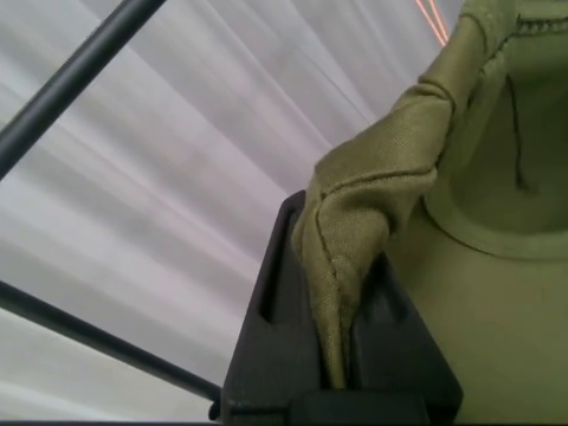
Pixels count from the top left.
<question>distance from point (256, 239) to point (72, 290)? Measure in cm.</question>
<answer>Around 53.0 centimetres</answer>
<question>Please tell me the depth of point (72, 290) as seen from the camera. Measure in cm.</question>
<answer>Around 99.0 centimetres</answer>
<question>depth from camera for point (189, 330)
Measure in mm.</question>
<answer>Around 1201 millimetres</answer>
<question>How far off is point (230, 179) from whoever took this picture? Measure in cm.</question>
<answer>Around 112.3 centimetres</answer>
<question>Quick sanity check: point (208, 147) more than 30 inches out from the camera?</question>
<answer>Yes</answer>
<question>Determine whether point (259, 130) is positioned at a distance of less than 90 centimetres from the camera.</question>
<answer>No</answer>
